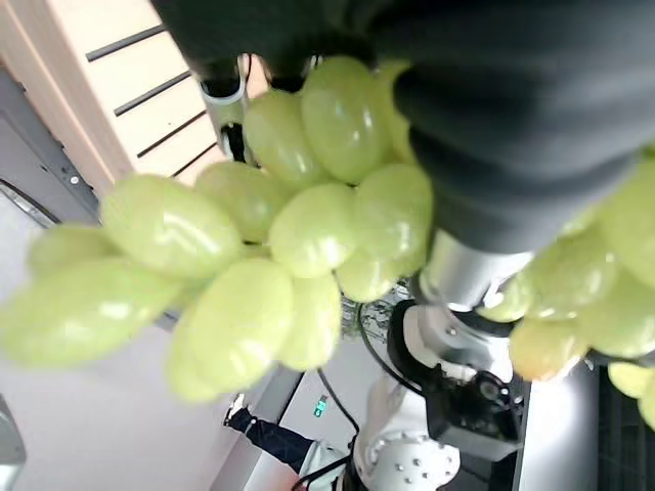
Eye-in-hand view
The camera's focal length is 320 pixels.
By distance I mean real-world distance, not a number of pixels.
Question: Between the spot at pixel 76,252 and the spot at pixel 290,305, how far is it?
Answer: about 5.4 centimetres

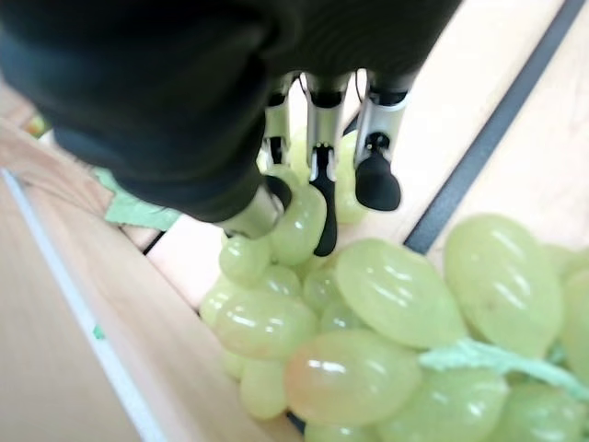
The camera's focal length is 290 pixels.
Question: Between the spot at pixel 327,180 and the spot at pixel 453,218, how far is it?
Answer: about 8.7 centimetres

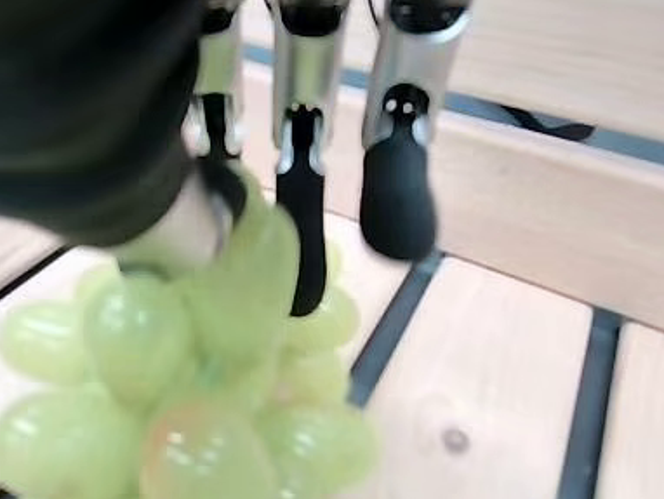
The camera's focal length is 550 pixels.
Question: Between the spot at pixel 172,261 and the spot at pixel 270,348, how far is it?
Answer: about 3.9 centimetres

